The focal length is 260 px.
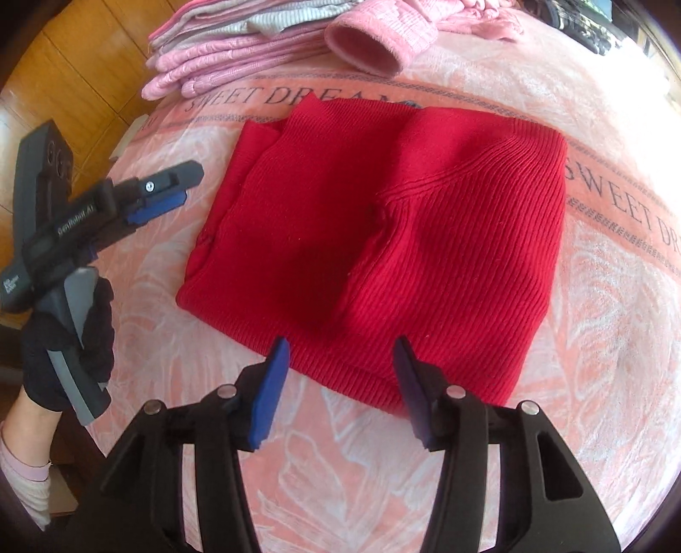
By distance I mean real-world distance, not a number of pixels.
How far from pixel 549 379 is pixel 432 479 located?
114mm

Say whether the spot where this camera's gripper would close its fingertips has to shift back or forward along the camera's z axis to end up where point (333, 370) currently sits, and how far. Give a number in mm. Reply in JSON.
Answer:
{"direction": "forward", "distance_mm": 42}

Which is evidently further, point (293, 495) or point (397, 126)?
point (397, 126)

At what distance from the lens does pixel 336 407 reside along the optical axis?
16.8 cm

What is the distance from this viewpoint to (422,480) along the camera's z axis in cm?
13.8

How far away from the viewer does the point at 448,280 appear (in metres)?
0.142

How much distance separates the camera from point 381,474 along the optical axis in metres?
0.146

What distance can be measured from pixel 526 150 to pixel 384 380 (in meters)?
0.206

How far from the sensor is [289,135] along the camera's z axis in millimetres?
241

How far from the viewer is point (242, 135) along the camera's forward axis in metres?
0.244

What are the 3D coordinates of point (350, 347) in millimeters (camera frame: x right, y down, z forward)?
(5, 43, 161)

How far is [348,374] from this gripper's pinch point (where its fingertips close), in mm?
49

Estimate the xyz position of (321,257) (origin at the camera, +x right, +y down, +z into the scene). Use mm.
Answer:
(-15, -16, 193)

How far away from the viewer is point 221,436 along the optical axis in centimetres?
5.5

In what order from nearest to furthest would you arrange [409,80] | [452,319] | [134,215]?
[452,319]
[134,215]
[409,80]

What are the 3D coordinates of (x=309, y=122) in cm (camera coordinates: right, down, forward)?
(-3.6, -16.8, 24.3)

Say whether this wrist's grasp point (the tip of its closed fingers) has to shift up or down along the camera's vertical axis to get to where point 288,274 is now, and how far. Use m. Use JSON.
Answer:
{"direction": "up", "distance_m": 0.040}

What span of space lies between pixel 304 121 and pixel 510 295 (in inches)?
10.03

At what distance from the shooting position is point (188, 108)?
1.140 ft

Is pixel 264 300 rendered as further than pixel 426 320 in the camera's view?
Yes

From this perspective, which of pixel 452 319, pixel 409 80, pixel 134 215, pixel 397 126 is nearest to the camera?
pixel 452 319

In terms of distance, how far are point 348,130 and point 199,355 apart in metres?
0.253

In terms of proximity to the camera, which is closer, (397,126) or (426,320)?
(426,320)

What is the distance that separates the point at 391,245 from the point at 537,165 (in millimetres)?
136

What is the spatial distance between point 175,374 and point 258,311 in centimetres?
11.3

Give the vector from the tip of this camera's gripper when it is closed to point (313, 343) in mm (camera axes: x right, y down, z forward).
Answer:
(-22, 8, 50)

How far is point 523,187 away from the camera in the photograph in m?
0.137
